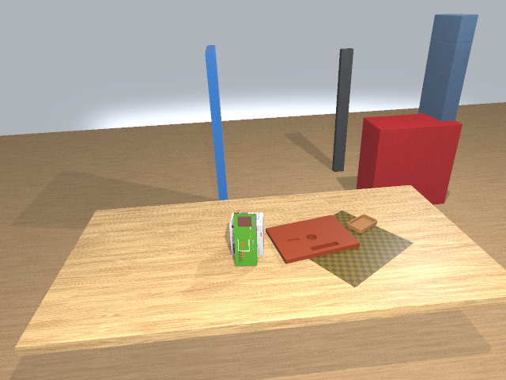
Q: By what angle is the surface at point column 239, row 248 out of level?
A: 76°
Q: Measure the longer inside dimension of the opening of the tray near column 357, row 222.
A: 7 centimetres
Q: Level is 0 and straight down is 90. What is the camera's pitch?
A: 27°
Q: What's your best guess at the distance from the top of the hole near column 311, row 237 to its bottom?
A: 1 centimetre
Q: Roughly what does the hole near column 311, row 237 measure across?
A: 3 centimetres
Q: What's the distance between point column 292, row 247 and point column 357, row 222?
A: 24 centimetres
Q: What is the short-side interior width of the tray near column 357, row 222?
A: 4 centimetres
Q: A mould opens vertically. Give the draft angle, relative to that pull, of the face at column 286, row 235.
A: 89°
